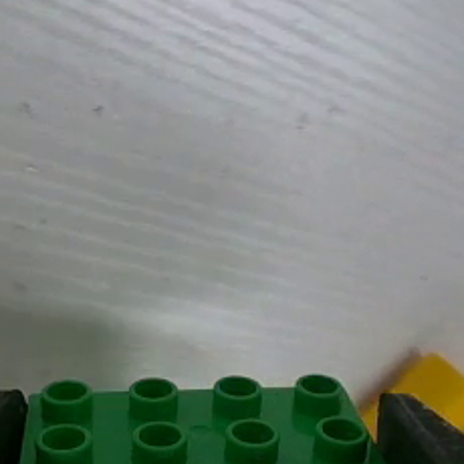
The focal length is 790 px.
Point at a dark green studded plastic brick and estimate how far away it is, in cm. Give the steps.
Position in the image: (156, 454)
Edges: (22, 458), (373, 445)
Apparent span = √((373 − 22)² + (458 − 445)²) = 351 px
Actual span ≈ 5.9 cm
Depth = focal length × actual span ÷ apparent span = 790 × 5.9 ÷ 351 = 13.3 cm
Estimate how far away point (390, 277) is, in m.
0.203
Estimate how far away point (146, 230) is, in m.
0.173
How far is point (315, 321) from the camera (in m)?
0.199
